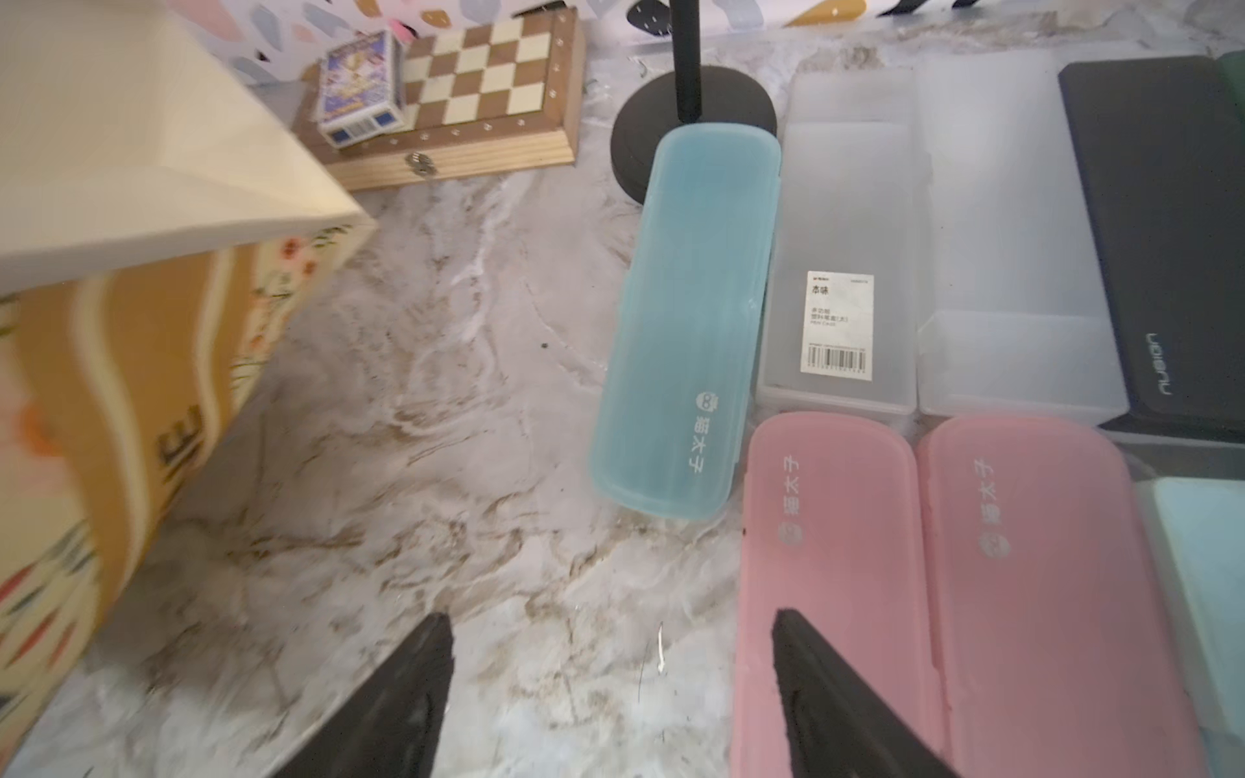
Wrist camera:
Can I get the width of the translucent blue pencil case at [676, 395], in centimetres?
7.7 centimeters.

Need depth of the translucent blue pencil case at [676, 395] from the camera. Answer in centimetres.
22.7 centimeters.

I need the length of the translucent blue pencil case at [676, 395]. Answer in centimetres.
22.0 centimeters.

